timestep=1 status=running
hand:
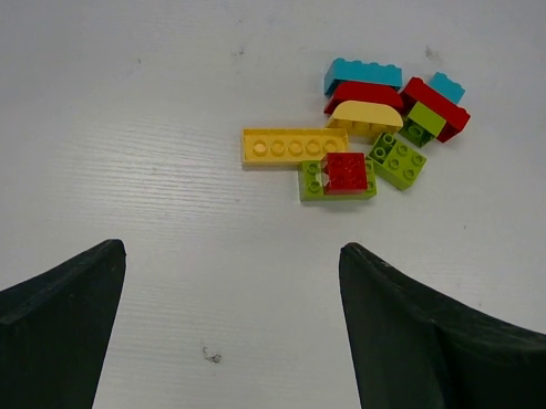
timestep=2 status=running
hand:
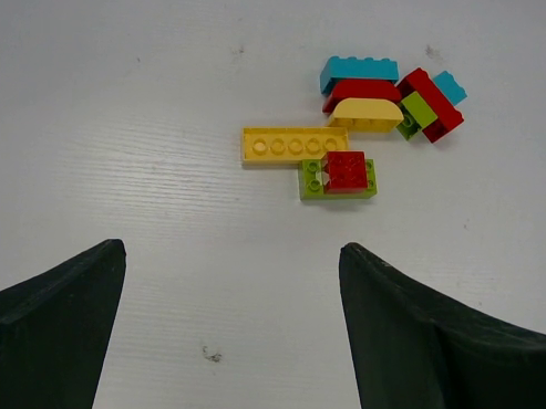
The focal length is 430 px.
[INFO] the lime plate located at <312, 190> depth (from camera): 14.2in
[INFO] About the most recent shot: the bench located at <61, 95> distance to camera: 14.3in
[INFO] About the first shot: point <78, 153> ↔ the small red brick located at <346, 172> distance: 8.8in
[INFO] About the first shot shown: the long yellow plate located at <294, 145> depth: 14.9in
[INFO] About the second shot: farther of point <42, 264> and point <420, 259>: Point <420, 259>
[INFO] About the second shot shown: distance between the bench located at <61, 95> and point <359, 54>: 11.0in
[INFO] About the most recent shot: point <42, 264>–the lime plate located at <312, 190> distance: 8.9in
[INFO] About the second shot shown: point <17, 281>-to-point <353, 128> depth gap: 2.7in
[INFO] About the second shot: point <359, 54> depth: 16.7in
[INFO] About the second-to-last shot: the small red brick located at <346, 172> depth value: 13.8in
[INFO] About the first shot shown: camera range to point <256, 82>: 15.7in
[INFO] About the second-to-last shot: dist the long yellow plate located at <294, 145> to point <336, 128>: 1.6in
